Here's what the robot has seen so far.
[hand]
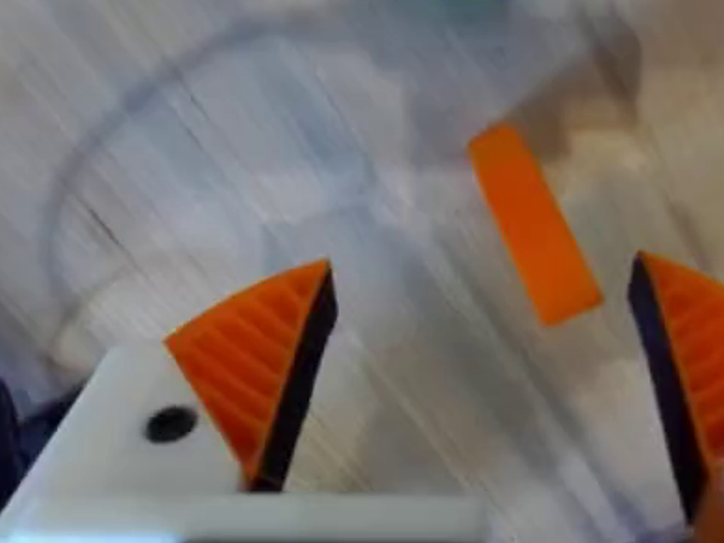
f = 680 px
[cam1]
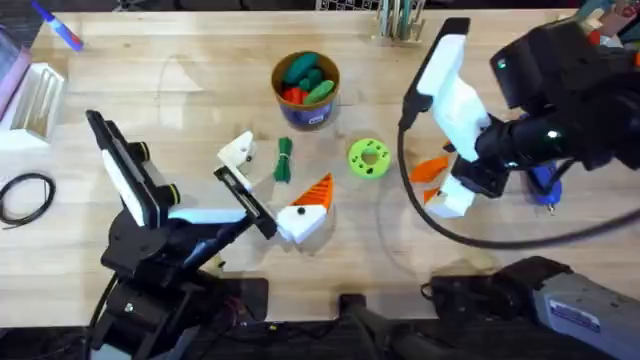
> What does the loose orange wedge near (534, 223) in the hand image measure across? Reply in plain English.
The loose orange wedge near (534, 223) in the hand image: about 0.019 m.
